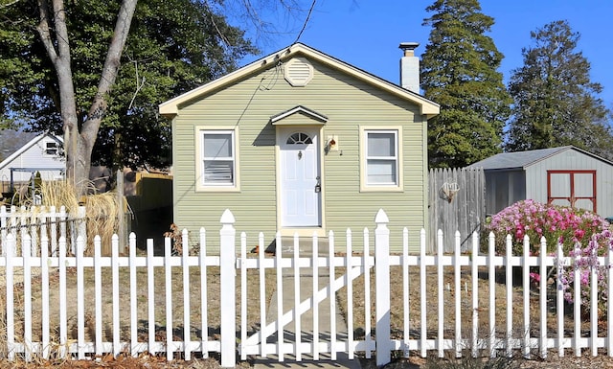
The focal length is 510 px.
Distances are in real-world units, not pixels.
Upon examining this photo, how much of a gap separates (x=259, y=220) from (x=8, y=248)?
7.27 m

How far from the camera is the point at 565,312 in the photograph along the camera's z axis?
618cm

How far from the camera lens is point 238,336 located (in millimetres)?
5086

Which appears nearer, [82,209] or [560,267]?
[560,267]

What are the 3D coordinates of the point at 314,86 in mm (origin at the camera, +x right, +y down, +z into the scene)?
(183, -2191, 11523)

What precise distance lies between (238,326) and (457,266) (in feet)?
8.10

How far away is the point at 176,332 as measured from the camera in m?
5.23

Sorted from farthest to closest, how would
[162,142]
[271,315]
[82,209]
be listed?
[162,142] > [82,209] > [271,315]

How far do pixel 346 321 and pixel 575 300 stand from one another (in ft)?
7.69

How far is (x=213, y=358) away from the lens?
4.50 m

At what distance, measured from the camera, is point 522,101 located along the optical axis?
38.0 metres

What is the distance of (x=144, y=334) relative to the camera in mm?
5098

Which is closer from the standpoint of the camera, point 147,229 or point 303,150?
point 303,150

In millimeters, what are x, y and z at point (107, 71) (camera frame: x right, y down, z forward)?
(-4946, -2813, 12789)

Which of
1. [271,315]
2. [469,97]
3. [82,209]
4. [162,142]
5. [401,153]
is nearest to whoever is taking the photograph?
[271,315]

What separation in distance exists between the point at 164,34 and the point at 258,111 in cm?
897

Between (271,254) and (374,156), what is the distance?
125 inches

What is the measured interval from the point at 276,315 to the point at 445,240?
26.2 feet

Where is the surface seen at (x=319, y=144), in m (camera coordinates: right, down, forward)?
(0.29, -0.90, 11.55)

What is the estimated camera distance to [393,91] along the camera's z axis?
11312mm

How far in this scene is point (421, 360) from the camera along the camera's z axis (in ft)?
14.8

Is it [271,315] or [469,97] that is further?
[469,97]

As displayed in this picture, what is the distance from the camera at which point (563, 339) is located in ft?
14.6
